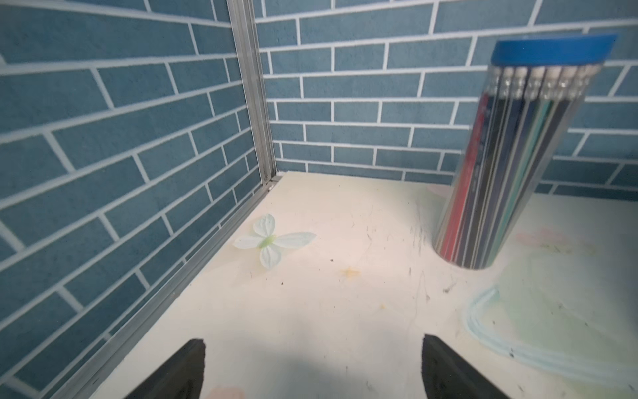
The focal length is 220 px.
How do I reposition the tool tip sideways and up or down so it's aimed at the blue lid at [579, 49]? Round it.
18 cm right; 11 cm up
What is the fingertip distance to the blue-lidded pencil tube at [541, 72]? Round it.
22 cm
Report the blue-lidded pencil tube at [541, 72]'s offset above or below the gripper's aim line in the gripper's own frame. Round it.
10 cm up
